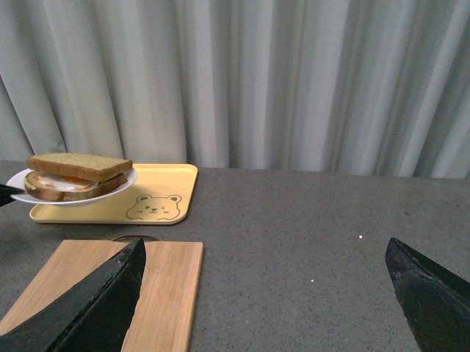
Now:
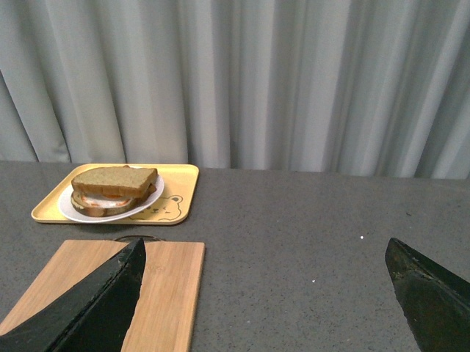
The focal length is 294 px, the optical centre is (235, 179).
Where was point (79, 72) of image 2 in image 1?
[77, 71]
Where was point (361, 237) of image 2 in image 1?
[360, 236]
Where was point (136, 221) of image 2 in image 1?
[135, 220]
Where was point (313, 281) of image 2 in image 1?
[312, 280]
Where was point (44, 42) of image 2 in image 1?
[42, 41]
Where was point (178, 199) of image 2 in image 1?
[177, 199]
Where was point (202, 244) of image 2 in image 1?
[200, 244]
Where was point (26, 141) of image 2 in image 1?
[24, 141]
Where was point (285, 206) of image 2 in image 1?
[284, 205]
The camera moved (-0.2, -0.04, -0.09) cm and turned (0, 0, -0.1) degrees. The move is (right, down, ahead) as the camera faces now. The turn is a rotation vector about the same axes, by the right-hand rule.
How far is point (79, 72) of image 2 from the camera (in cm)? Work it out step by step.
Same point in image 1: (77, 71)
Lens distortion: small
With the camera's turn undone = (77, 71) rotated by (0, 0, 0.1) degrees = (77, 71)
Shift in x = 77 − 79 = -2 px, too small to triangulate
Estimated depth ≈ 61.4 cm
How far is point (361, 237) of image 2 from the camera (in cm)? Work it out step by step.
Same point in image 1: (360, 236)
Lens distortion: small
With the camera's turn undone = (360, 236) rotated by (0, 0, 0.1) degrees = (360, 236)
Shift in x = 360 − 361 = -1 px, too small to triangulate
Estimated depth ≈ 52.1 cm
